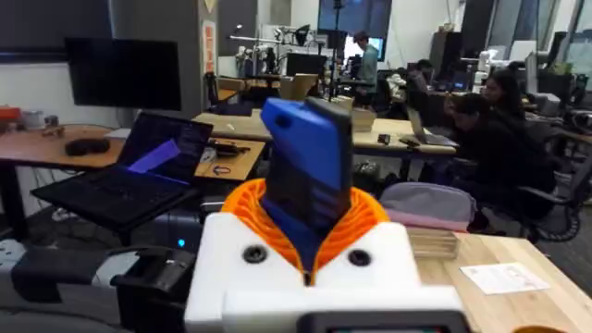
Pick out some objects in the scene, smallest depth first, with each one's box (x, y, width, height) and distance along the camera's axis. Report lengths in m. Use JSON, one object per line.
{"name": "white paper sheet", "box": [460, 263, 89, 32], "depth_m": 0.726}
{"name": "laptop", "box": [31, 113, 182, 115], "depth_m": 1.021}
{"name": "black office chair", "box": [484, 154, 108, 89], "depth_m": 1.673}
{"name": "black monitor", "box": [66, 38, 115, 72], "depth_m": 1.728}
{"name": "cardboard box", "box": [352, 107, 24, 25], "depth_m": 2.275}
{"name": "black monitor", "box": [287, 53, 40, 24], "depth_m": 4.688}
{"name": "black monitor", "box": [547, 31, 20, 36], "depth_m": 4.755}
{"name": "black monitor", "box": [450, 71, 21, 21], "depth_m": 5.011}

